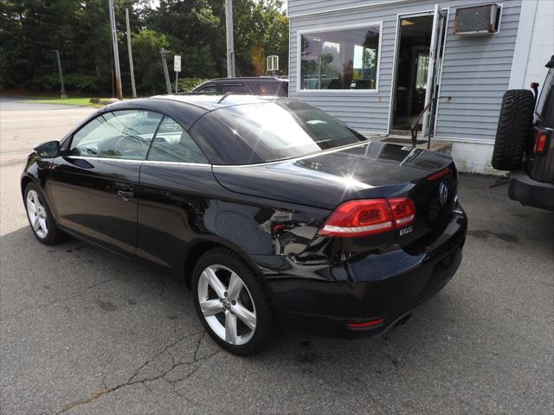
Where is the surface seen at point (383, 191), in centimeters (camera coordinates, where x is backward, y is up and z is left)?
(-212, 8, -55)

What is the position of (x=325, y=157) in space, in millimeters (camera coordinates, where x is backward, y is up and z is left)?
(-2684, 322, -316)

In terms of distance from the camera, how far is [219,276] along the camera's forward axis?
2604 mm

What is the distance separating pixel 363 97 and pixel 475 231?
4973 mm

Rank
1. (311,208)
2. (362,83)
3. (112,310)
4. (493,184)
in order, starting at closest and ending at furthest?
1. (311,208)
2. (112,310)
3. (493,184)
4. (362,83)

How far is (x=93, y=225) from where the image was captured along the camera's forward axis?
3.47 meters

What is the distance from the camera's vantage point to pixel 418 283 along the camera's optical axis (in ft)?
7.30

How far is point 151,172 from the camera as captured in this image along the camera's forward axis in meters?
2.82

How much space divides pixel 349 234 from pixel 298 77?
27.9 ft

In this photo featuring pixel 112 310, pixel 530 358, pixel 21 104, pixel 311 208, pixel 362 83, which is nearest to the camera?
pixel 311 208

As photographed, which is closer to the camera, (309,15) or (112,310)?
(112,310)

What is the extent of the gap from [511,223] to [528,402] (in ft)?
10.7

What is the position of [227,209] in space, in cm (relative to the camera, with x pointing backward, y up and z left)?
(-238, -1, 29)

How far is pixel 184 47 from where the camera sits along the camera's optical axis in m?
49.8

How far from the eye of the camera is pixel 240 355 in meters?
2.55

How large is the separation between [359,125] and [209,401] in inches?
306

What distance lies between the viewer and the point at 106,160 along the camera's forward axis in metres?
3.25

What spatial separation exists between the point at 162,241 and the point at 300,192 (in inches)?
46.0

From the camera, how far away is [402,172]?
2371 mm

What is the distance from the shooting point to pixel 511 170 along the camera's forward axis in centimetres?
435

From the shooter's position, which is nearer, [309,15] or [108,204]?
[108,204]

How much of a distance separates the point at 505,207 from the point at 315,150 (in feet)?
12.9

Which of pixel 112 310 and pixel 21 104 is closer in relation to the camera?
pixel 112 310
